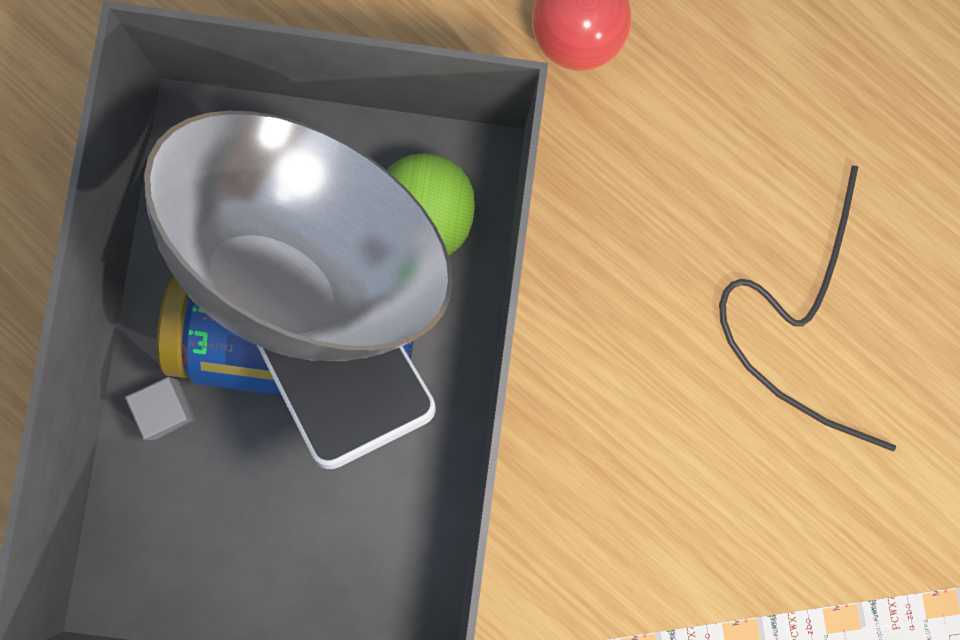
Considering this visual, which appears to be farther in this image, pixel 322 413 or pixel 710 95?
pixel 710 95

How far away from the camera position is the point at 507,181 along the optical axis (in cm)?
74.1

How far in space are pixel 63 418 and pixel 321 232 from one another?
18.8 centimetres

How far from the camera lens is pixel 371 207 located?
65.6 centimetres

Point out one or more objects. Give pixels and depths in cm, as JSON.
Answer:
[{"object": "bowl", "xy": [294, 237], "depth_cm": 64.7}]

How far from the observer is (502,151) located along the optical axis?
29.27 inches

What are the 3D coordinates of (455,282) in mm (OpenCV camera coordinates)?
(-17, -25, 731)

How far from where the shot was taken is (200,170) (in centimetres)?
60.9

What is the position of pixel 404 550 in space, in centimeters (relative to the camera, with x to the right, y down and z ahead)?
(-4.9, 15.1, 70.8)

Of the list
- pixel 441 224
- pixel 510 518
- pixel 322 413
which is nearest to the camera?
pixel 322 413

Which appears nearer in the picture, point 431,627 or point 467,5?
point 431,627

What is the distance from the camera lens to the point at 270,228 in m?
0.642

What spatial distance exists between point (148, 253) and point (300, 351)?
24.0 cm

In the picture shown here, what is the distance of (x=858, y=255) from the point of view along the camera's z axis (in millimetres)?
747

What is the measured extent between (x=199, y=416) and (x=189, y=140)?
0.203 meters

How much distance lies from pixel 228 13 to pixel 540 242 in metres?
0.269

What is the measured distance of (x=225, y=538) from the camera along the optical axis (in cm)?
70.5

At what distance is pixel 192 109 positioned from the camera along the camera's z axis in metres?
0.739
